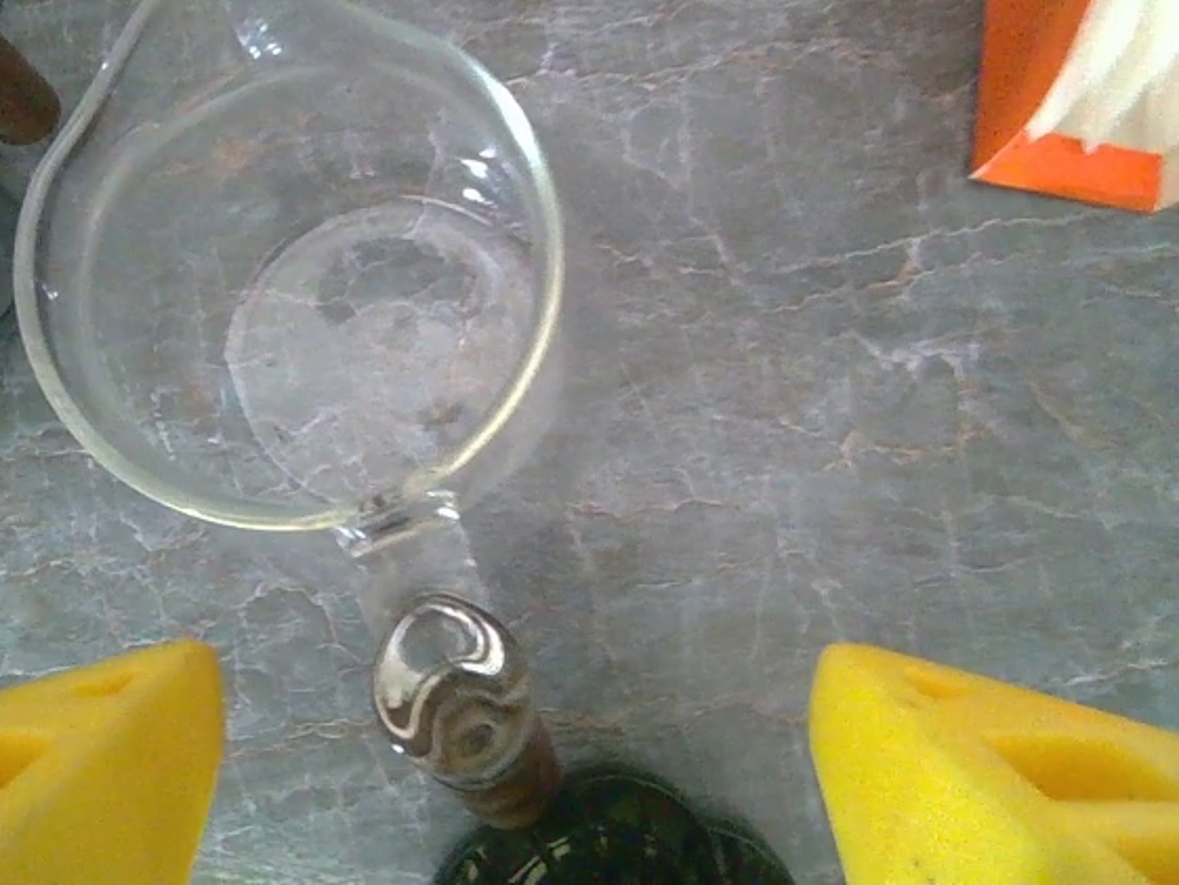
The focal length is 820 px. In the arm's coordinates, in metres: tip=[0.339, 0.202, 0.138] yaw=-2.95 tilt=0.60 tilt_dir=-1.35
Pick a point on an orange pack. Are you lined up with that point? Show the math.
Orange pack: at (1085, 34)
Spot straight below the gripper: (526, 576)
Error right in the picture ~ 0.124 m
Error up in the picture ~ 0.120 m
Picture right, in the arm's axes = (cos(yaw), sin(yaw)) = (cos(-2.95), sin(-2.95)) = (-0.982, -0.190)
Picture up, in the arm's axes = (-sin(yaw), cos(yaw)) = (0.190, -0.982)
Move = error right * picture right + error up * picture up = 0.124 * (-0.982, -0.190) + 0.120 * (0.190, -0.982) = (-0.099, -0.141) m
Target = tip + move = (0.339, 0.202) + (-0.099, -0.141) = (0.240, 0.061) m
Distance to move = sqrt((-0.099)**2 + (-0.141)**2) = 0.172 m
Lined up (within 0.02 m)? 0.172 >= 0.02, so no
